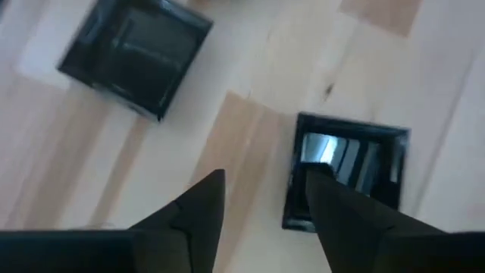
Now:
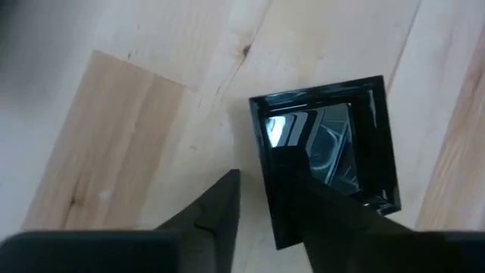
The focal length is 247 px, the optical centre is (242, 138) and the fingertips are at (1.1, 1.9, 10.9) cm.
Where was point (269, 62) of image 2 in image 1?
[346, 99]
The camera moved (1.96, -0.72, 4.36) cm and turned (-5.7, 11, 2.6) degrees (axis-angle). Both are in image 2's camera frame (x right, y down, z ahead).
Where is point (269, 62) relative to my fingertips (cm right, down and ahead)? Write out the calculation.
In image 1: (346, 99)
Lens distortion: small
With the camera's turn undone = (346, 99) rotated by (5.7, -11, -2.6) degrees = (293, 73)
Parallax in x = 293 − 269 = 24 px
Pixels from centre = 293 − 242 = 51 px
Depth = (focal length × move right − pixels from centre × move ahead) / parallax = (247 × 1.96 − 51 × 4.36) / 24 = (484.12 − 222.36) / 24 = 261.76 / 24 = 10.9 cm
Right of the camera = (x − centre x) × depth / focal length = (269 − 242) × 10.9 / 247 = 1.2 cm
Down from the camera = (y − centre y) × depth / focal length = (62 − 138) × 10.9 / 247 = -3.4 cm
Offset = (right, down, depth) − fingertips = (1.2, -3.4, 10.9) − (1.1, 1.9, 10.9) = (0.1, -5.3, 0.0) cm
If I closed now, would that point be between the fingertips? no
